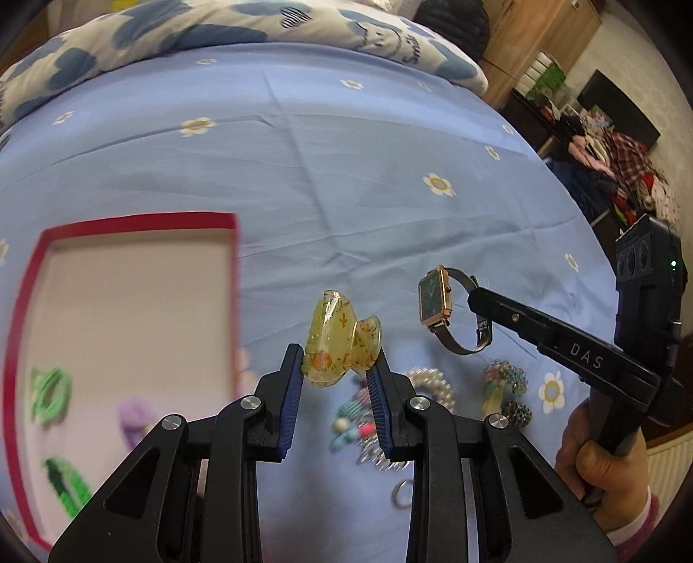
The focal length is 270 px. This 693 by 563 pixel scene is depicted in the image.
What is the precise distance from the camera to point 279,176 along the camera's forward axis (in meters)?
0.254

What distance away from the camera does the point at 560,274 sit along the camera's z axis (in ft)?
1.080

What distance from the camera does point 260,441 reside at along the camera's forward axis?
6.6 cm

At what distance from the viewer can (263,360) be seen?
0.560 feet

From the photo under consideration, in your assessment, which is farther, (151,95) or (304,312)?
(151,95)

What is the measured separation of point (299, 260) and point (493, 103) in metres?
2.155

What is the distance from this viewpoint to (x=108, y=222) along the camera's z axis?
0.529 ft

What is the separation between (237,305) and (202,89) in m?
0.387

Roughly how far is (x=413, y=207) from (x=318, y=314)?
8.75 inches

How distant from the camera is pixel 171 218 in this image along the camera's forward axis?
0.590 ft

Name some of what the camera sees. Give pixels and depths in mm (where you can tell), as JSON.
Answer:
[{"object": "ring", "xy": [402, 494]}, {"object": "patterned duvet", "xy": [216, 30]}, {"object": "red-rimmed box", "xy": [129, 221], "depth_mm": 168}, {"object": "pearl bracelet", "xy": [433, 385]}]

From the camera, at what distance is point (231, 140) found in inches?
10.40

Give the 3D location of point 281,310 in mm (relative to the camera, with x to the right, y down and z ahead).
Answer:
(-39, 18, 192)

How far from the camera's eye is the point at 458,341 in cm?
21.8

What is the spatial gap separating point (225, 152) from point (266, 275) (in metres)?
0.164

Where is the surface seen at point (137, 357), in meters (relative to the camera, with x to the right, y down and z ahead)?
(-0.136, 0.050, 0.144)

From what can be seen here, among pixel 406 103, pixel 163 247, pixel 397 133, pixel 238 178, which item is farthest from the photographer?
pixel 406 103

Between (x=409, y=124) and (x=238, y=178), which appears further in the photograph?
(x=409, y=124)
